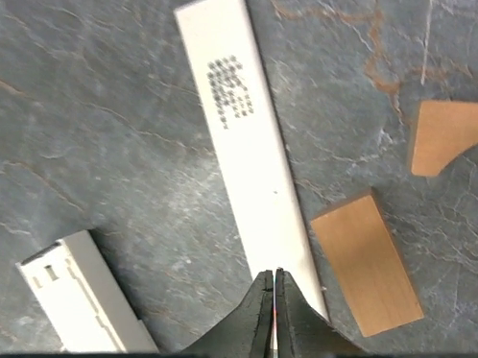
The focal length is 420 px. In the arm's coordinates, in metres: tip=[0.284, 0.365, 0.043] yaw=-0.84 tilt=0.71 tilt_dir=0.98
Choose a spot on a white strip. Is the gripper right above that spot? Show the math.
White strip: pixel (213, 19)
Where the gripper would land: (290, 256)
Error right in the image ≈ -0.031 m
Error up in the image ≈ 0.096 m
Image right, in the arm's axes = (cos(yaw), sin(yaw)) = (cos(-0.84), sin(-0.84)) = (0.667, -0.745)
Image up, in the arm's axes = (-sin(yaw), cos(yaw)) = (0.745, 0.667)
Move = error right * image right + error up * image up = -0.031 * (0.667, -0.745) + 0.096 * (0.745, 0.667) = (0.051, 0.087) m
New position = tip + move = (0.284, 0.365) + (0.051, 0.087) = (0.335, 0.452) m
Distance to move = sqrt(0.051^2 + 0.087^2) = 0.101 m
Lined up (within 0.02 m)? 0.101 >= 0.02, so no
